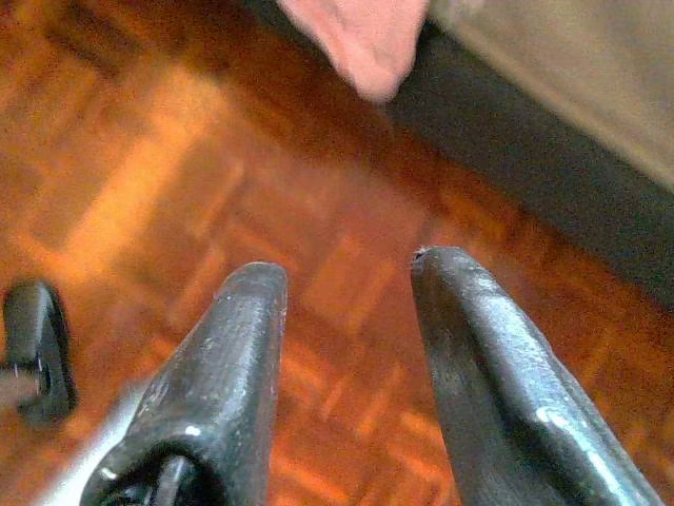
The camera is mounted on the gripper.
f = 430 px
What's the camera depth reading for the point at [161, 303]? I need it in cm. 64.0 cm
Tell me the distance from the camera to the point at [90, 115]. I need it in cm. 62.8 cm
Camera distance of the point at [65, 442]? I need it in cm. 61.2 cm
Report the depth value at the point at [301, 121]. I need it in cm. 67.2 cm
distance from camera to the point at [150, 242]? I need it in cm. 63.9 cm
Could you estimate how far the point at [310, 284] is from the camera? I need it in cm. 67.4 cm
